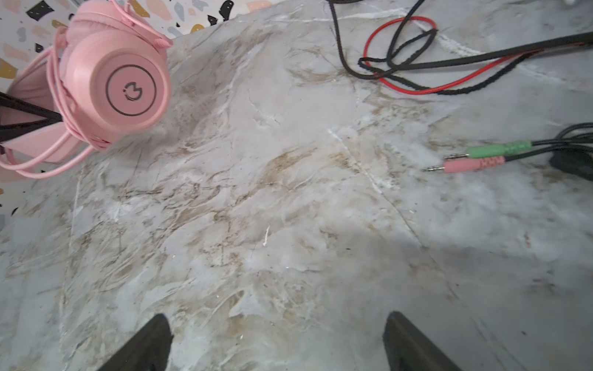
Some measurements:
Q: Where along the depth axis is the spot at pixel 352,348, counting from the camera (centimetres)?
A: 16.3 centimetres
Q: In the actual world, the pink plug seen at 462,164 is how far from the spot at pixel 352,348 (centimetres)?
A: 14.0 centimetres
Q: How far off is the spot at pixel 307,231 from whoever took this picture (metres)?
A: 0.213 metres
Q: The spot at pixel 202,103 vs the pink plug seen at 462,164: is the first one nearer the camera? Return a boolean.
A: False
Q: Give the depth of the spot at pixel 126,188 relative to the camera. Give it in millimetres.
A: 353 millimetres
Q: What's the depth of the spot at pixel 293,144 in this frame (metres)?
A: 0.268 metres
